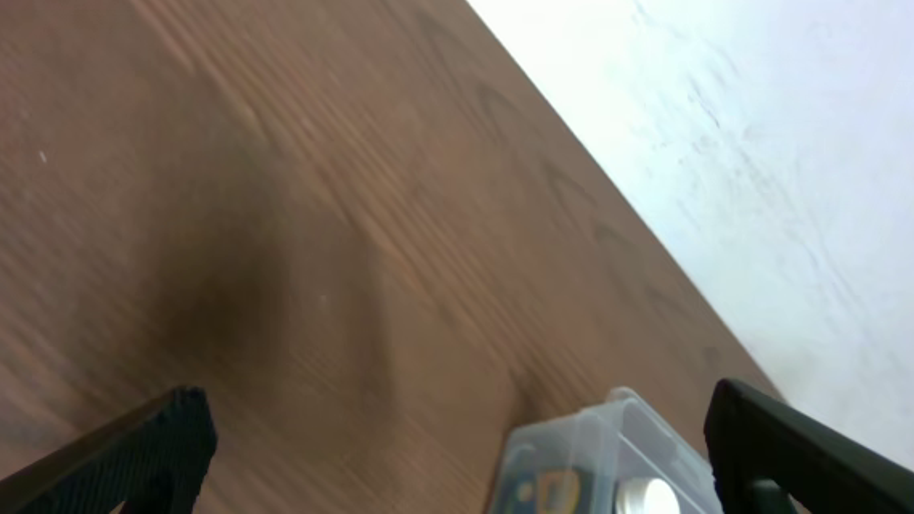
Shift the hand to face the container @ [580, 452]: how much over and up or down?
Answer: The alignment correction needed for the container in the gripper's frame is 0.081 m to the right and 0.189 m down.
how far ahead along the gripper direction is the container
Answer: To be level with the container, the gripper must still advance 0.151 m.
